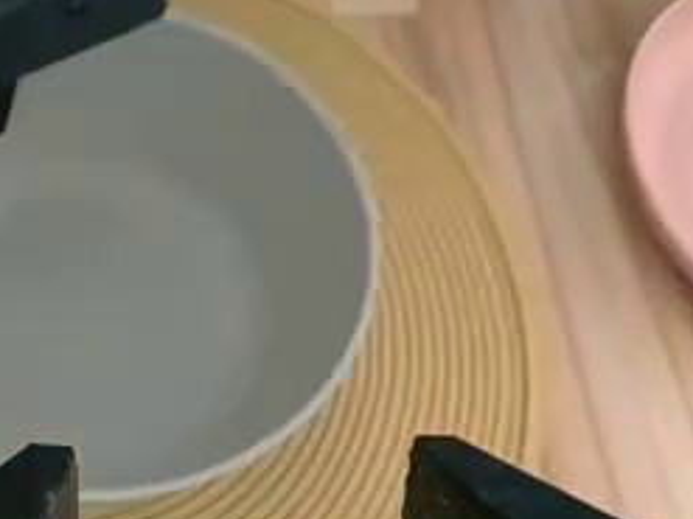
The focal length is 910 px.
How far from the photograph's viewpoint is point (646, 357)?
39.1 centimetres

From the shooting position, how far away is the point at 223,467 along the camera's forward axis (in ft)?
0.87

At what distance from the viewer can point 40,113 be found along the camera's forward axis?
319 mm

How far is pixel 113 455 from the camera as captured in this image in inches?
12.09

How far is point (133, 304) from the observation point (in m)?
0.33

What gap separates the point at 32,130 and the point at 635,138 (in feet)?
0.82

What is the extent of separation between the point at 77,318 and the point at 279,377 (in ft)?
0.26

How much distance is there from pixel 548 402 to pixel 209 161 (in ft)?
0.53

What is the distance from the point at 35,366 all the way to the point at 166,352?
0.158 ft

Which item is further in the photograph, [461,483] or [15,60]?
[15,60]

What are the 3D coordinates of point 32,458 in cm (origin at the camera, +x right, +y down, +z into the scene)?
(-3.3, 2.1, 9.2)

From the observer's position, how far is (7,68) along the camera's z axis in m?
0.21

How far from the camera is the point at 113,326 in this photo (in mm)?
326

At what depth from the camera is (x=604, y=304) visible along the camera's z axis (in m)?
0.40

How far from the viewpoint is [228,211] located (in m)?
0.33

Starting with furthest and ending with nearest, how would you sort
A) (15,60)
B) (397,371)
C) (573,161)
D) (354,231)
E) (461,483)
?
1. (573,161)
2. (397,371)
3. (354,231)
4. (15,60)
5. (461,483)

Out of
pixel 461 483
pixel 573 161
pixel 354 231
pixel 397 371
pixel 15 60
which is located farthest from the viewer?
pixel 573 161

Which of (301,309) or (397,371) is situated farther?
(397,371)

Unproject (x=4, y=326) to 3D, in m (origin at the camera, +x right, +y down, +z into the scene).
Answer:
(-0.124, 0.024, 0.315)

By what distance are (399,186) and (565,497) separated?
1.011 ft

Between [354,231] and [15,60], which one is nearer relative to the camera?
[15,60]

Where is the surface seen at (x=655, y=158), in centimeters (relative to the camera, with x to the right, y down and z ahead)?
(13.1, -4.3, 43.6)

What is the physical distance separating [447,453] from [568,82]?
0.36 metres
